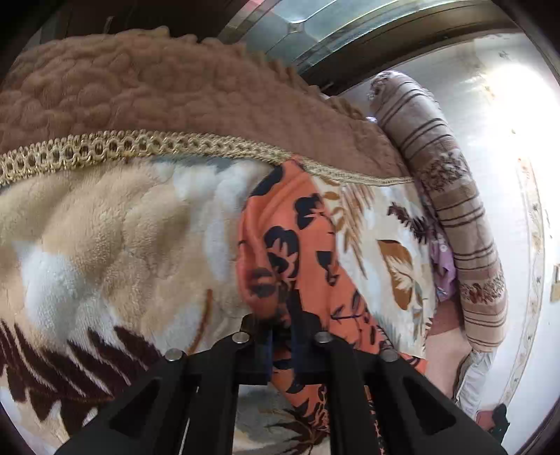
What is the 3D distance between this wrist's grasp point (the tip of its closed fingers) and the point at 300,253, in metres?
0.031

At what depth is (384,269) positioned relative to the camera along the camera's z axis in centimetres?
28.5

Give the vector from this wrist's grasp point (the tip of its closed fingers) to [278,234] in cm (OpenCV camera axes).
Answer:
(0.0, -3.9, 0.0)

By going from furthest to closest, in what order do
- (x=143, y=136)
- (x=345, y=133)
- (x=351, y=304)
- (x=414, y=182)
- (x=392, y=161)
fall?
1. (x=414, y=182)
2. (x=392, y=161)
3. (x=345, y=133)
4. (x=351, y=304)
5. (x=143, y=136)

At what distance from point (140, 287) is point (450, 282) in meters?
0.598

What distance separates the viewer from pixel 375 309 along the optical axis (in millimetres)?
247

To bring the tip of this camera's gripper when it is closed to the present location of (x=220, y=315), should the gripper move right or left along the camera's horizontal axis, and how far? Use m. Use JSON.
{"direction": "left", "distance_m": 0.031}

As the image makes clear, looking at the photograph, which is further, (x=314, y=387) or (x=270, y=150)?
(x=270, y=150)

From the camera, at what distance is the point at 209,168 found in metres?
0.116

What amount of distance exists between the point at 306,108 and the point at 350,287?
0.643ft

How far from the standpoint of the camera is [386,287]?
0.282 m

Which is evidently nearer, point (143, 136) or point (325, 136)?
point (143, 136)

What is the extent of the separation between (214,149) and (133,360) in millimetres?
125

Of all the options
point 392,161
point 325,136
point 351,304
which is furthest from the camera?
point 392,161

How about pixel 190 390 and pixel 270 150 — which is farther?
pixel 270 150

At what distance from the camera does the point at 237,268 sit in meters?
0.113

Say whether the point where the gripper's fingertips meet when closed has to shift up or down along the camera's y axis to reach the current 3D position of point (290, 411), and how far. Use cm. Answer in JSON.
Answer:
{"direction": "down", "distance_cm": 9.0}

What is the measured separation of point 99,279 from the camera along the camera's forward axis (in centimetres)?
6.7

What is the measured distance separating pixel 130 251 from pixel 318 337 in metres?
0.089

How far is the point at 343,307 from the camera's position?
6.78 inches

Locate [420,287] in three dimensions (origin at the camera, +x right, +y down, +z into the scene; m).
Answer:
(0.324, 0.108, 0.406)

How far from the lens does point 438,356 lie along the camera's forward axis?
480mm

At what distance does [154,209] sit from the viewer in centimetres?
9.0

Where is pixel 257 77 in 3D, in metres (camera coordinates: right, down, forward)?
(-0.020, -0.153, 0.159)

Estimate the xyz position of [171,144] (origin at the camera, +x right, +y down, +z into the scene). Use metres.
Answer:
(-0.059, -0.053, 0.099)

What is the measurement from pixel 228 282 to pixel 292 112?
17.4cm

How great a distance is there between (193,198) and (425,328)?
0.632m
